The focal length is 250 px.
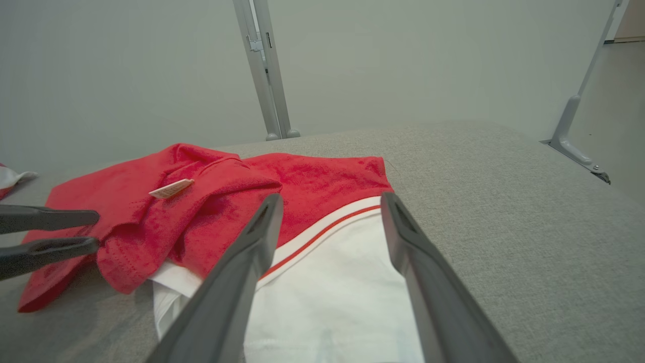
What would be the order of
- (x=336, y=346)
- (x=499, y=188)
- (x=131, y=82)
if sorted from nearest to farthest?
(x=336, y=346), (x=499, y=188), (x=131, y=82)

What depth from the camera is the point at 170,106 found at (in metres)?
0.677

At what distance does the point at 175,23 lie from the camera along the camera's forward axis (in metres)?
0.576

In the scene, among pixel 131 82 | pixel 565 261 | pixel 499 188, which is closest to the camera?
pixel 565 261

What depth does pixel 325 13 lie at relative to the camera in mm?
602

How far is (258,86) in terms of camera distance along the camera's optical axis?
2.232ft

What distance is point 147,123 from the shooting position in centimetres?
69.3

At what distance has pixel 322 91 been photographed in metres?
0.704

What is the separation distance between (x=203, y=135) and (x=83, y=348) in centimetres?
65.1

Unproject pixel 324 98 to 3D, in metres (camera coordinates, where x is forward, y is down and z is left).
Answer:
(0.716, -0.236, -0.008)

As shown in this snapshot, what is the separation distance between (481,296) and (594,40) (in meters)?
0.999

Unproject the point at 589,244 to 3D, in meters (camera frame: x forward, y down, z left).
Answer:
(0.196, 0.054, -0.224)

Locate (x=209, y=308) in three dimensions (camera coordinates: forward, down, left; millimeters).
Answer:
(60, 32, 28)

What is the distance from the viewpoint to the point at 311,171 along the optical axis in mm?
273

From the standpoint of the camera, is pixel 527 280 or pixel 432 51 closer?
pixel 527 280

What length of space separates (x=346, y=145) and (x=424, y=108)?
51.0 cm

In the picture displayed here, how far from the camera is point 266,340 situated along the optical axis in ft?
0.518

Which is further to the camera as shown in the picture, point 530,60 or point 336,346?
point 530,60

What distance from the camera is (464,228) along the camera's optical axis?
0.724 feet

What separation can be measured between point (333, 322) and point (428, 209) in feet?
0.465

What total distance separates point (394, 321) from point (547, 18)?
920mm

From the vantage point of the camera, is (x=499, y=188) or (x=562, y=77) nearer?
(x=499, y=188)

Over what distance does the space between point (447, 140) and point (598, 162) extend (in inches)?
33.92
